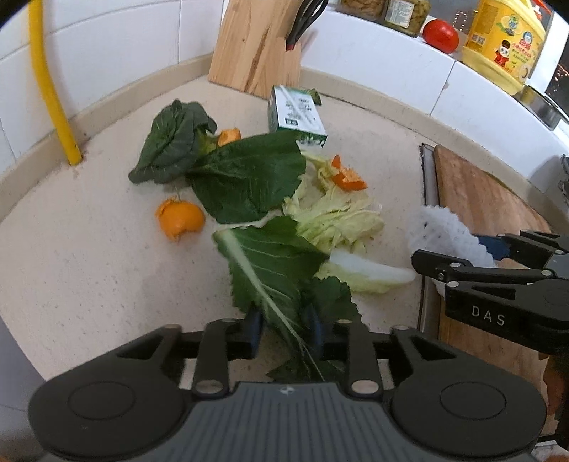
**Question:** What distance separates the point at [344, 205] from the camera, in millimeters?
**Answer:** 231 millimeters

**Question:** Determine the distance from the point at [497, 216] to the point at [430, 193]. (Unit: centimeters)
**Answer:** 11.1 centimeters

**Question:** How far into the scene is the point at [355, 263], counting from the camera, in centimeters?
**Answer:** 21.5 centimeters

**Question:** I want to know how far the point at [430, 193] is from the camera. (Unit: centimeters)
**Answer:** 30.0 centimeters

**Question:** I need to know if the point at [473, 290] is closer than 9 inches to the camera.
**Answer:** Yes

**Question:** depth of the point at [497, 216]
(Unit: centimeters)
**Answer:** 27.8 centimeters

